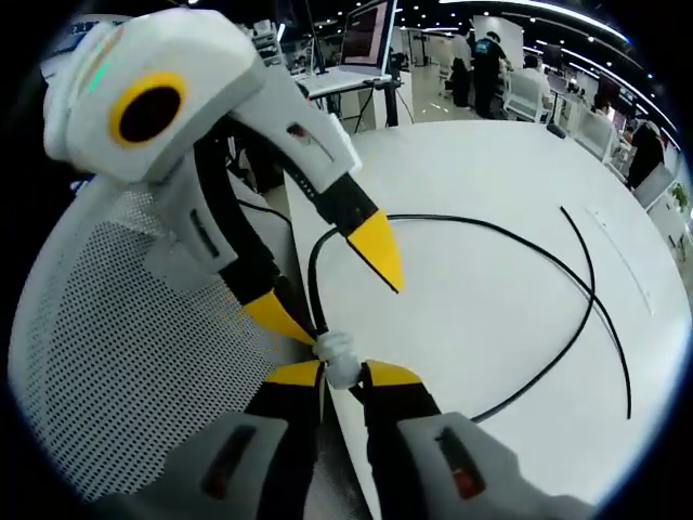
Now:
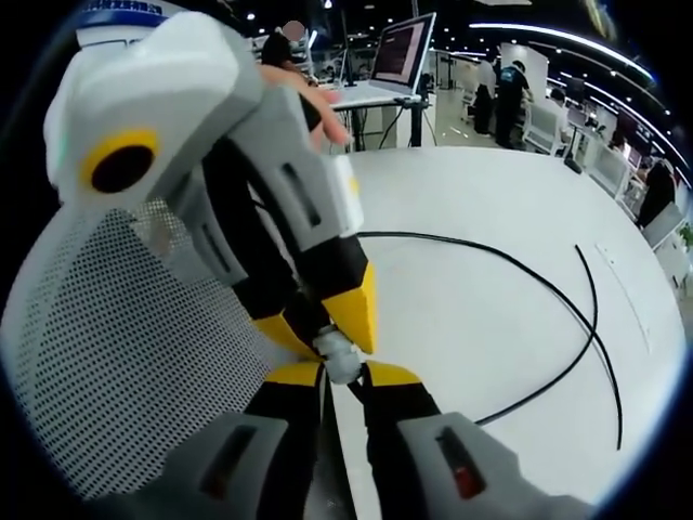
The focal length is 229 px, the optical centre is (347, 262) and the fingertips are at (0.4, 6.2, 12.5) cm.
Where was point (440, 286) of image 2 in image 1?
[431, 266]
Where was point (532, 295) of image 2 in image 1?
[526, 266]
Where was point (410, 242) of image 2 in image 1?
[398, 223]
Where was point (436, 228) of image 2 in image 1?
[421, 206]
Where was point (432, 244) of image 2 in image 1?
[420, 223]
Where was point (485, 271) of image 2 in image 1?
[477, 246]
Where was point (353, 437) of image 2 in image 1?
[356, 436]
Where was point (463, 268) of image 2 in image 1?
[454, 244]
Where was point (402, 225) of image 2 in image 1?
[386, 208]
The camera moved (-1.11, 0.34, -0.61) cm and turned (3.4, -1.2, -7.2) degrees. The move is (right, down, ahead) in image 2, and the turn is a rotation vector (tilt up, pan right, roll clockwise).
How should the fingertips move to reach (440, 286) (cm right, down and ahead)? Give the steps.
In image 1: (431, 266)
Lens distortion: small
With the camera's turn undone = (431, 266) rotated by (-3.4, 1.2, 7.2) degrees = (435, 291)
Parallax in x = 435 - 440 = -5 px, too small to triangulate
Depth ≈ 25.4 cm
Right of the camera ≈ 11.0 cm
Down from the camera ≈ 2.8 cm
Offset = (right, down, depth) - fingertips = (11.0, 2.8, 25.4) - (0.4, 6.2, 12.5) = (10.6, -3.4, 12.9) cm
Is that point where the fingertips would close? no
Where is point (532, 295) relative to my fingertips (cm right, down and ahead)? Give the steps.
In image 1: (526, 266)
Lens distortion: too large to triangulate
Depth ≈ 22.7 cm
Right of the camera ≈ 24.4 cm
Down from the camera ≈ 4.3 cm
Offset = (right, down, depth) - fingertips = (24.4, 4.3, 22.7) - (0.4, 6.2, 12.5) = (24.0, -1.9, 10.2) cm
Is that point where the fingertips would close? no
